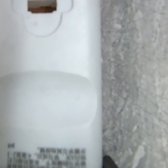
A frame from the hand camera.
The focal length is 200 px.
Q1. Range to the surface at (144, 81)?
A1. About 10.4 cm from the camera.

Q2. how far between the surface at (33, 44) and the remote control located at (45, 86)
A2. It comes to 1.6 cm.

Q3. What is the distance between the camera and the remote control located at (45, 86)?
A3. About 8.2 cm from the camera.

